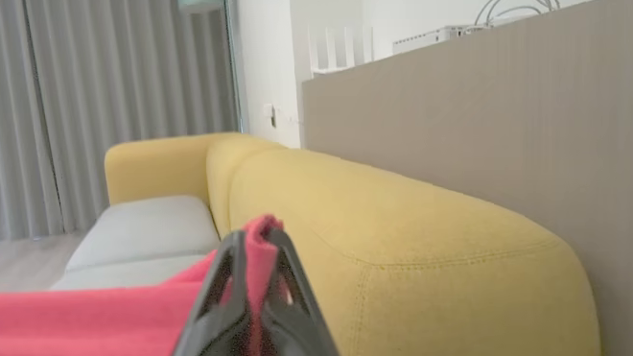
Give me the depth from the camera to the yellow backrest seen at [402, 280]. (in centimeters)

Estimated at 48.6 cm.

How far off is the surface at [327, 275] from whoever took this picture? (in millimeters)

It's about 540 mm away.

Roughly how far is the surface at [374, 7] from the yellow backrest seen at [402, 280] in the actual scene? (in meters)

I get 1.374 m.

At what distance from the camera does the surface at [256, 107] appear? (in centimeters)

It's about 262.9 cm away.

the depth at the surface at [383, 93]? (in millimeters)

Roughly 1073 mm.

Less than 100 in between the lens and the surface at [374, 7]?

Yes.

